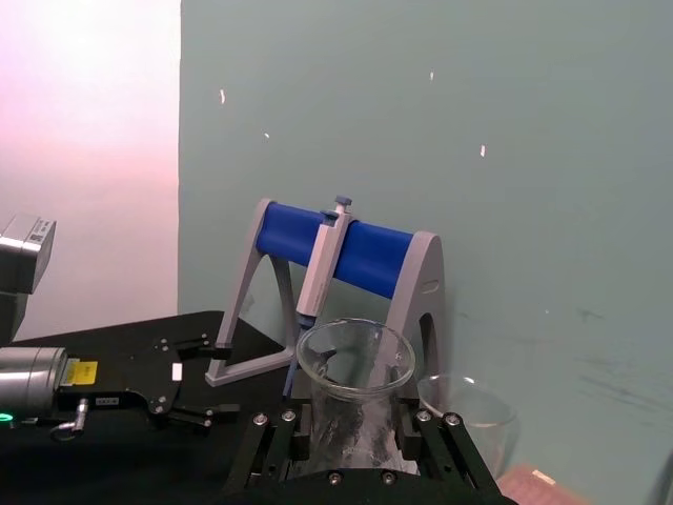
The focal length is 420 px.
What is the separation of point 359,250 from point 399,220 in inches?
4.27

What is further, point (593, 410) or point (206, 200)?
point (206, 200)

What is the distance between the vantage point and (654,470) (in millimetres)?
350

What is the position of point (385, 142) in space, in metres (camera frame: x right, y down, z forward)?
(0.068, -0.146, 0.547)

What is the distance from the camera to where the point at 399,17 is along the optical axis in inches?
20.39

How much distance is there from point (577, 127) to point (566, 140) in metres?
0.014

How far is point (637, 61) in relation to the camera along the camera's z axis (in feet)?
1.110

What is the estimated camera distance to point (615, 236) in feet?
1.174

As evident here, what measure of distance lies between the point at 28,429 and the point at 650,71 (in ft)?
2.333

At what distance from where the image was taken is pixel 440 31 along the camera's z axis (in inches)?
18.71

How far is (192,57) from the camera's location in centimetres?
96.2

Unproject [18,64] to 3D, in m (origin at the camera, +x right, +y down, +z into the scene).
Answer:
(-0.634, -0.378, 0.825)

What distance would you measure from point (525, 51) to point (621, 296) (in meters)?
0.250

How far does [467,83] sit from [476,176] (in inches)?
4.04

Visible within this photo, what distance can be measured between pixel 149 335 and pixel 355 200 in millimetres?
452

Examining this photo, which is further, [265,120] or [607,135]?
[265,120]

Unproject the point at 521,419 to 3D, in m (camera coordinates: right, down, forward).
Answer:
(0.198, 0.176, 0.434)

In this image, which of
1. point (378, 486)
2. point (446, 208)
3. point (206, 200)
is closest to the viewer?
point (378, 486)

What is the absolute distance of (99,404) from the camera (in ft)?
1.157

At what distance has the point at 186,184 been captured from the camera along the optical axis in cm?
104.5

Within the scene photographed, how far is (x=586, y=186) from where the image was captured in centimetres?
37.3

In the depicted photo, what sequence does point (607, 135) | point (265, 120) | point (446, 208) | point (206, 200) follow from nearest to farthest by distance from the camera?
point (607, 135) < point (446, 208) < point (265, 120) < point (206, 200)

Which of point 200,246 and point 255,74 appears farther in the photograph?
point 200,246
